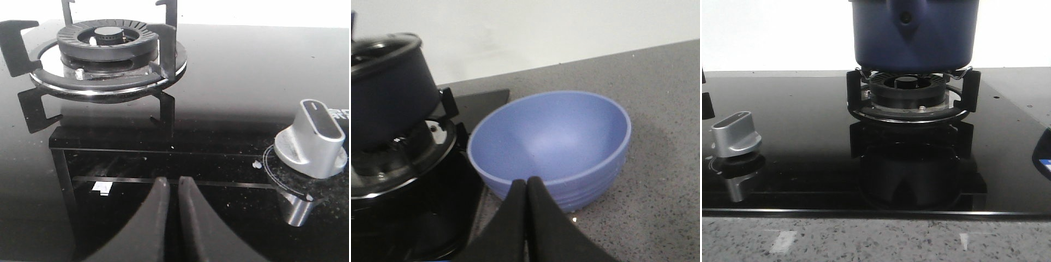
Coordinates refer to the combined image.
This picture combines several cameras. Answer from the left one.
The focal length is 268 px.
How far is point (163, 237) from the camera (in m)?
0.071
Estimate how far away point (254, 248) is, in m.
0.136
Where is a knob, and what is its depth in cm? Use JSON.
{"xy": [314, 142], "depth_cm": 15.5}
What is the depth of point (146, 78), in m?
0.271
